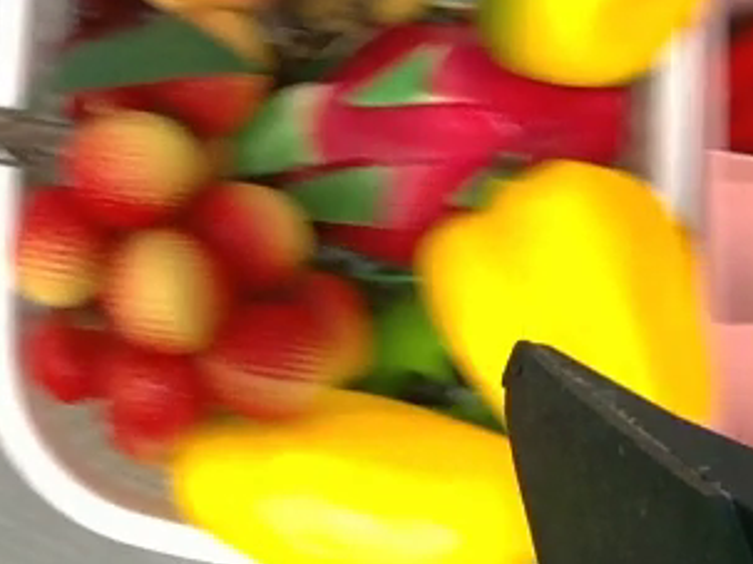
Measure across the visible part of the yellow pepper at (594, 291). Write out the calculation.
Real span ≈ 8.3 cm
Endpoints: (423, 291), (699, 291)
Span in the image = 699 - 423 = 276 px
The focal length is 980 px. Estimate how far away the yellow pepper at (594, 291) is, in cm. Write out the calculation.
Depth = focal length × real span / span in the image = 980 × 8.3 / 276 = 29.5 cm
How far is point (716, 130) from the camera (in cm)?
34.0
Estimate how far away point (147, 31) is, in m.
0.31
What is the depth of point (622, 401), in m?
0.12
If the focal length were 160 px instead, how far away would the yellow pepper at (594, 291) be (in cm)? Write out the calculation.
Depth = focal length × real span / span in the image = 160 × 8.3 / 276 = 4.8 cm
